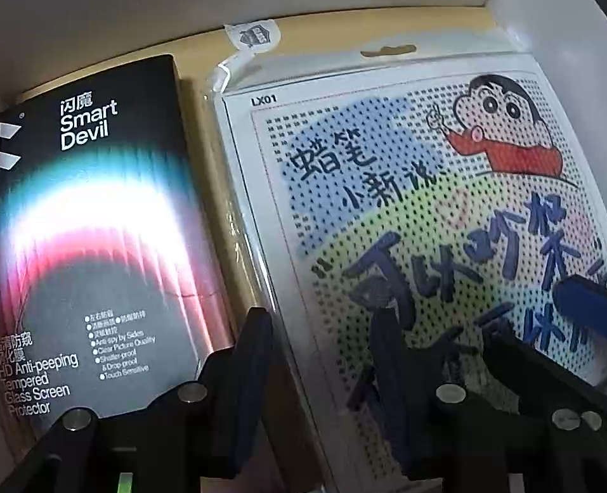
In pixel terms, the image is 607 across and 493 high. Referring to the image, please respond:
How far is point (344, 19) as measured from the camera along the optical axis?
17.5 cm

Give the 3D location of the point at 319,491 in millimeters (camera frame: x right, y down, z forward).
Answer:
(5, 92, 125)

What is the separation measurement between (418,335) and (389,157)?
68 millimetres

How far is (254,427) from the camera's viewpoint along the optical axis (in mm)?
84

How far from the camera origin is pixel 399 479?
0.12 m

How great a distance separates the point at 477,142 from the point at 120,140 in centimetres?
14.4

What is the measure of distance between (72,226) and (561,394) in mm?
166

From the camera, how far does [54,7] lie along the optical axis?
0.377 feet

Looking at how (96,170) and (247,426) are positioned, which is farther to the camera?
(96,170)

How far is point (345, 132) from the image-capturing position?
0.14 metres

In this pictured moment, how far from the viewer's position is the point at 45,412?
0.358ft

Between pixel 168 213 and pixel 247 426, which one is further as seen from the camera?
pixel 168 213

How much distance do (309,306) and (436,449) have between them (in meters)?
0.07

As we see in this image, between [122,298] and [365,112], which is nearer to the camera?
[122,298]

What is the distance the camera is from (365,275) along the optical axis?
0.14 m

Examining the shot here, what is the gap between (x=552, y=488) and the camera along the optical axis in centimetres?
5.0

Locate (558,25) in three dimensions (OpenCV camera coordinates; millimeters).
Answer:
(131, -112, 144)

